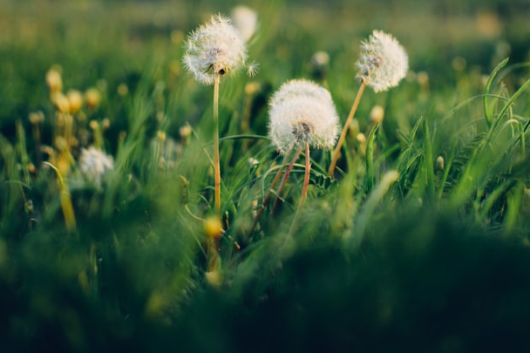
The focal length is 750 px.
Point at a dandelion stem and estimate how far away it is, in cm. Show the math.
Location: (217, 145)
Opposite edges: (217, 75), (217, 214)
Span in pixels = 214 − 75 = 139 px
Real span ≈ 8.8 cm
Distance = focal length × real span / span in pixels = 750 × 8.8 / 139 = 47.5 cm
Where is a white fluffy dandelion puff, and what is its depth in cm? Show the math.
Location: (302, 116)
Opposite edges: (272, 96), (335, 139)
Span in pixels = √((335 − 272)² + (139 − 96)²) = 76 px
Real span ≈ 4.9 cm
Distance = focal length × real span / span in pixels = 750 × 4.9 / 76 = 48.4 cm
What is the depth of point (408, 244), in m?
0.35
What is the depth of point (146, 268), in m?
0.36
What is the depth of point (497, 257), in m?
0.35
